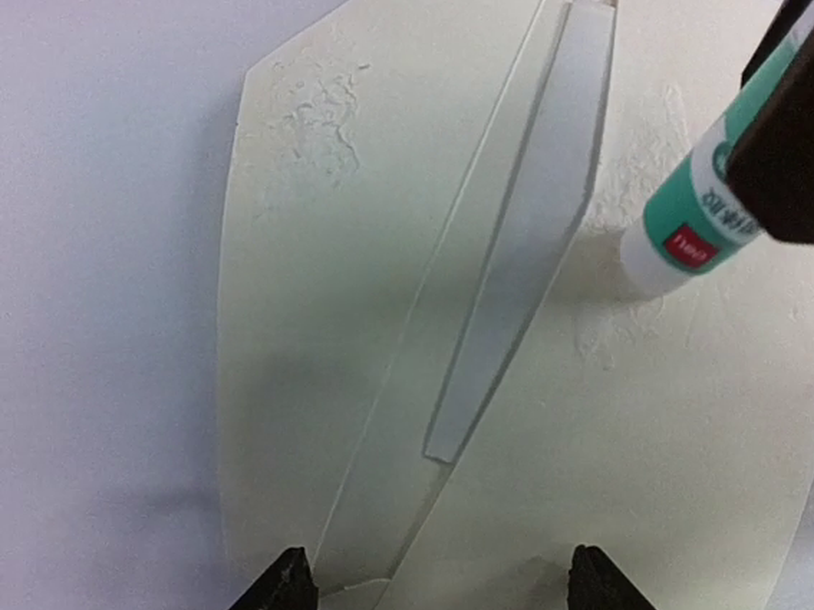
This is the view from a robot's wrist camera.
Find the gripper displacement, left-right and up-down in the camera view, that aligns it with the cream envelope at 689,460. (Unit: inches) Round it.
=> right by 2in; up by 1in
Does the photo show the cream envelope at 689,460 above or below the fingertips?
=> above
